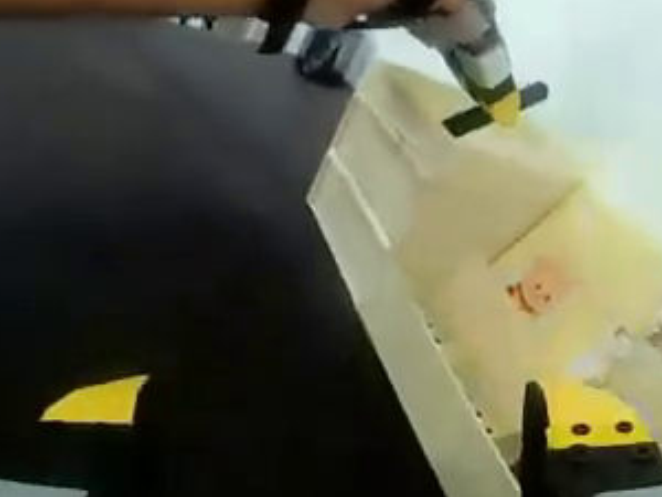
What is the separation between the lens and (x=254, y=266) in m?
0.341

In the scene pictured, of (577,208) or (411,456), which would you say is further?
(577,208)

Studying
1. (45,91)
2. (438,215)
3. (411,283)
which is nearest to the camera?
(438,215)

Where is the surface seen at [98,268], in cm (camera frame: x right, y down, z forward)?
(-14.8, 1.7, 27.4)

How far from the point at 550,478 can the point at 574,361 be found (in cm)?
24.7

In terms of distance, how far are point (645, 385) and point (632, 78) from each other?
271mm

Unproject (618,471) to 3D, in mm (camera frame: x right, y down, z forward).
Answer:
(52, 44, 68)

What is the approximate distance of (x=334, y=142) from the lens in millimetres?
396

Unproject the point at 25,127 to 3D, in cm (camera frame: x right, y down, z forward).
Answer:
(-26.7, -9.3, 33.4)

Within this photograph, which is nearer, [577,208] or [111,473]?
[111,473]

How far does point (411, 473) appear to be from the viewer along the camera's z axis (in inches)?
9.97

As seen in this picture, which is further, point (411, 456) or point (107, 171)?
point (107, 171)

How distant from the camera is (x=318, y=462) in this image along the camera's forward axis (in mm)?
240

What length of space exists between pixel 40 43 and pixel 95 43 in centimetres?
7.9

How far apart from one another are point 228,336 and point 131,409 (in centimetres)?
19.0

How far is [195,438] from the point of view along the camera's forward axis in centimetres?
22.1

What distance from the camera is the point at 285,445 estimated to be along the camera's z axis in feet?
0.789

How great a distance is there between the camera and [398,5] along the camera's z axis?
227mm

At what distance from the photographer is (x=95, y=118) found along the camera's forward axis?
39.0 cm

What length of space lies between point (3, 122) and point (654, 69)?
578 millimetres

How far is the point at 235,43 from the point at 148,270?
21.67 inches

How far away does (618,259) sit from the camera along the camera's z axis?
289 millimetres

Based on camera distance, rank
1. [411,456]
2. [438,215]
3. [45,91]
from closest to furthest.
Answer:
[411,456]
[438,215]
[45,91]
